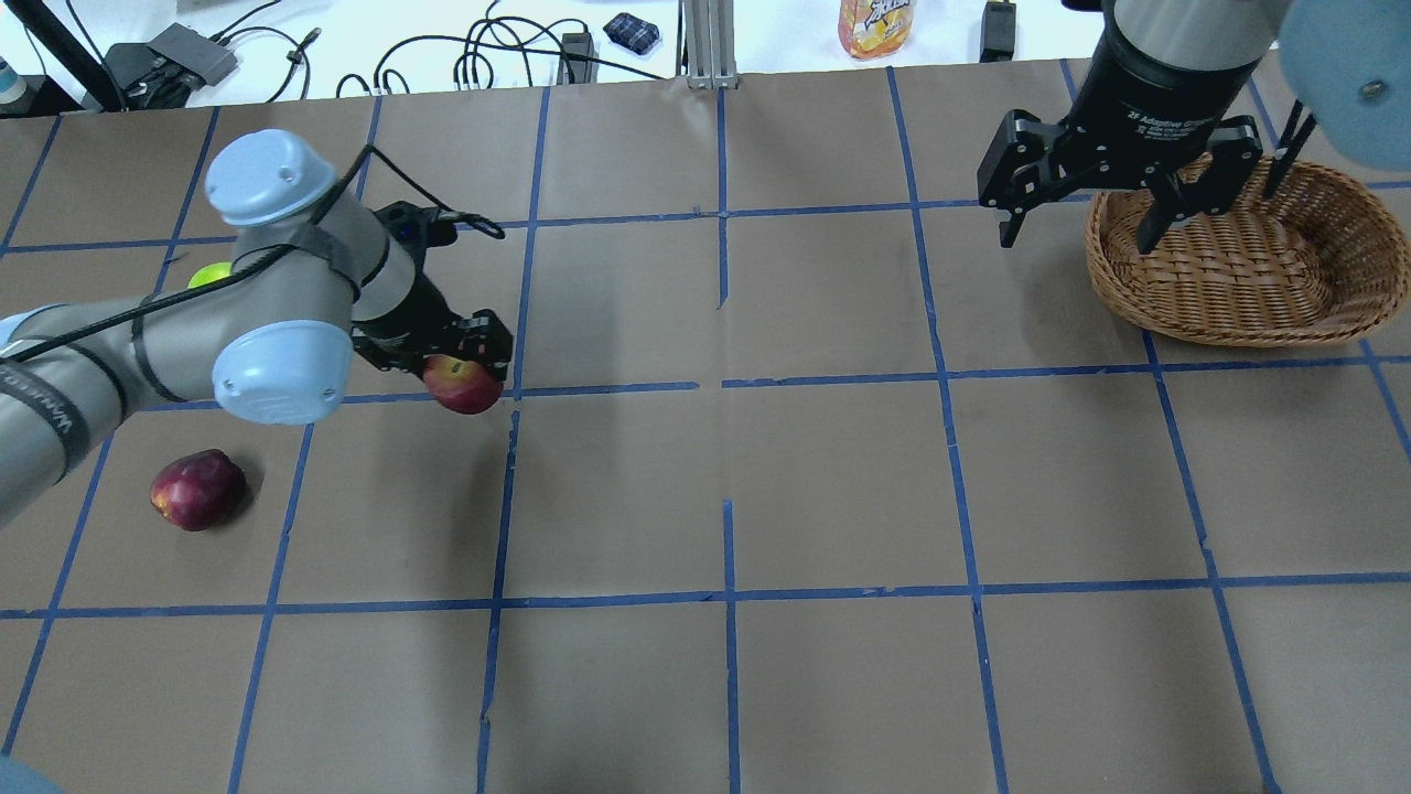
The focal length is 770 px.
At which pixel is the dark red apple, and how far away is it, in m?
(200, 491), 0.795 m
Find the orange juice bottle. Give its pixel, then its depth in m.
(869, 30), 1.138 m
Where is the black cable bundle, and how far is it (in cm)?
(568, 40), 121.1 cm
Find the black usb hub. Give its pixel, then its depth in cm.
(163, 72), 122.8 cm
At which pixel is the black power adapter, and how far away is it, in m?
(579, 58), 1.184 m
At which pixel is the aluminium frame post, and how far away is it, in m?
(709, 24), 0.972 m
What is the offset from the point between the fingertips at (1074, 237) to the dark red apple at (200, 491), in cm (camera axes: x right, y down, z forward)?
-78.2, 20.9, 25.4
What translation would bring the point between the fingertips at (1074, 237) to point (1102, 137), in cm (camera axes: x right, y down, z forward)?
-3.9, -3.2, -11.5
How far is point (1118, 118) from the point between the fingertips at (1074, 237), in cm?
14.0
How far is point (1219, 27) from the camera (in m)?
0.35
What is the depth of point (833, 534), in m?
0.81
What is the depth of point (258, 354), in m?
0.47
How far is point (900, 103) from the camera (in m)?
1.04
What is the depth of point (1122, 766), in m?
0.70
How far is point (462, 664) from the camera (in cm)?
77.2
